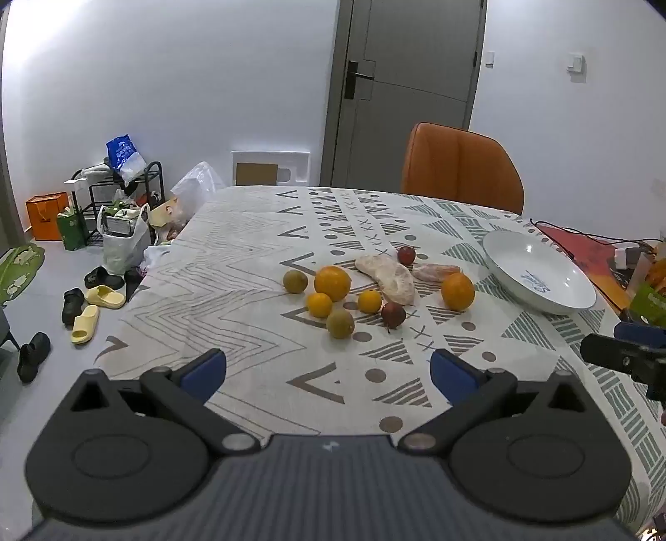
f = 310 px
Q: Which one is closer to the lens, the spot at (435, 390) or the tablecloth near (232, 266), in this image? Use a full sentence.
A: From the camera's viewpoint, the closer of the spot at (435, 390) and the tablecloth near (232, 266) is the spot at (435, 390).
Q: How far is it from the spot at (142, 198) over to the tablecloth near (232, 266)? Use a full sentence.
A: Taking depth into account, the spot at (142, 198) and the tablecloth near (232, 266) are 163.3 cm apart.
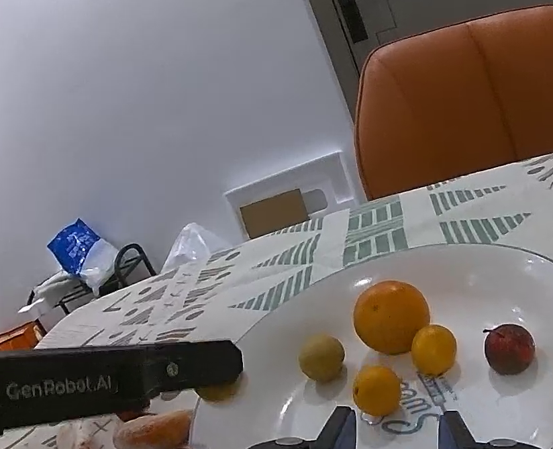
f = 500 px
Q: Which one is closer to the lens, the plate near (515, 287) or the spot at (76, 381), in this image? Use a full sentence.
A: From the camera's viewpoint, the closer of the plate near (515, 287) and the spot at (76, 381) is the spot at (76, 381).
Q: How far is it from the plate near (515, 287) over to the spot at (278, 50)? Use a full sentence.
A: Taking depth into account, the plate near (515, 287) and the spot at (278, 50) are 156.0 cm apart.
